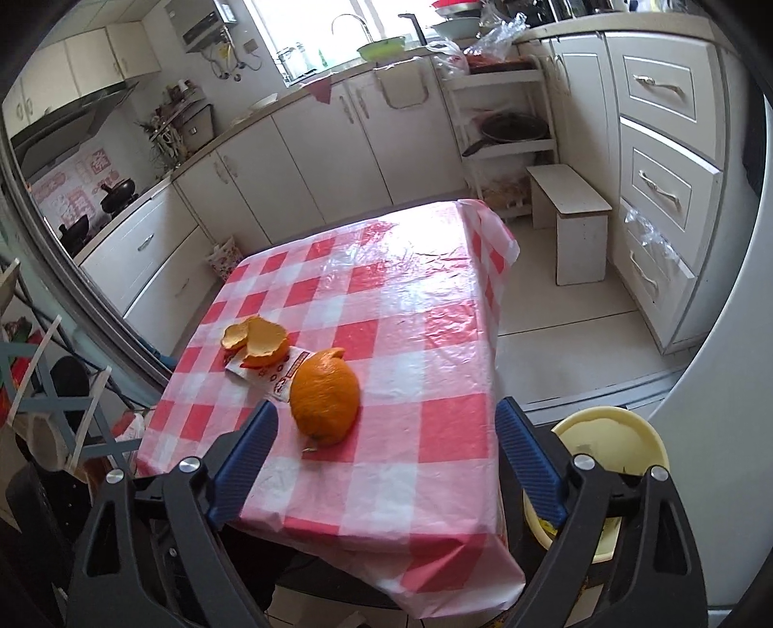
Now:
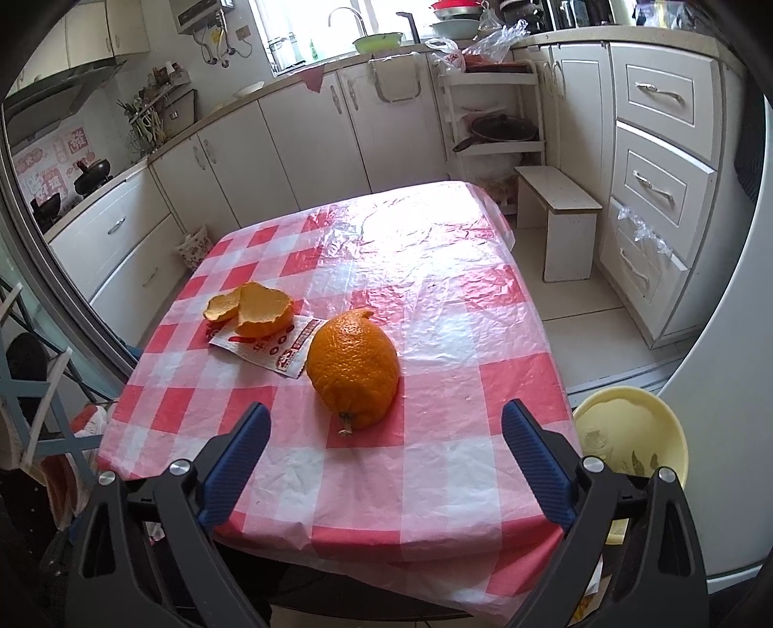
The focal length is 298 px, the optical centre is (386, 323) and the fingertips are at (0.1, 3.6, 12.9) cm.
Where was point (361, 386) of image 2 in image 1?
[322, 416]
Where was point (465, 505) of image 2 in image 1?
[386, 515]
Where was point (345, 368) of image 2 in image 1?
[312, 402]
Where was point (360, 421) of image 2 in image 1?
[325, 441]
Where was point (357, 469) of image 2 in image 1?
[319, 477]
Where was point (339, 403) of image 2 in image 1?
[308, 428]
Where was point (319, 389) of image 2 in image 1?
[295, 416]
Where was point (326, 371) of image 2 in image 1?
[298, 403]
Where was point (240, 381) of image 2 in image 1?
[247, 401]
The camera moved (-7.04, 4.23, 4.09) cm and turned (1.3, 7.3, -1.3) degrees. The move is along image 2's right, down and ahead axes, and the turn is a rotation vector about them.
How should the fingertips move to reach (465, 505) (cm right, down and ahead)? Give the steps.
Match in image 1: (386, 515)
Lens distortion: too large to triangulate
Estimated depth ≈ 14.0 cm
Right of the camera ≈ 4.4 cm
Down from the camera ≈ 10.2 cm
From the fingertips = (right, down, depth) - fingertips = (4.4, 10.2, 14.0) - (0.1, 3.6, 12.9) = (4.3, 6.6, 1.1) cm
Would the fingertips close on that exact spot? no
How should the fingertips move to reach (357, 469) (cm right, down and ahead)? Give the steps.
Match in image 1: (319, 477)
Lens distortion: too large to triangulate
Estimated depth ≈ 17.4 cm
Right of the camera ≈ -1.9 cm
Down from the camera ≈ 9.3 cm
From the fingertips = (right, down, depth) - fingertips = (-1.9, 9.3, 17.4) - (0.1, 3.6, 12.9) = (-2.0, 5.7, 4.5) cm
Would the fingertips close on that exact spot? no
